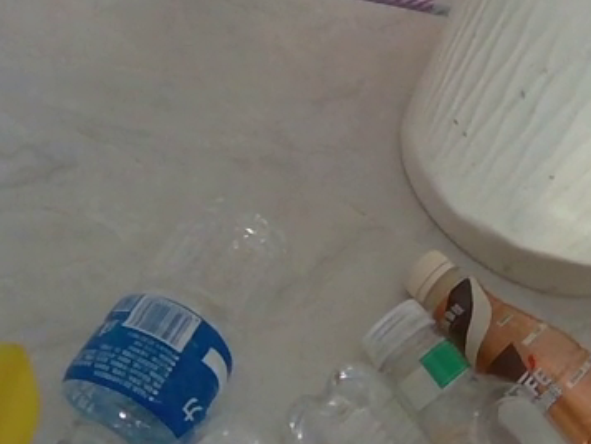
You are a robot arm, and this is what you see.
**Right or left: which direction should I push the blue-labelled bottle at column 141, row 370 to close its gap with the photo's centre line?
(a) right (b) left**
a

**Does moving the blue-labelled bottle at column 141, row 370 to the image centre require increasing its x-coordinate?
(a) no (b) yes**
b

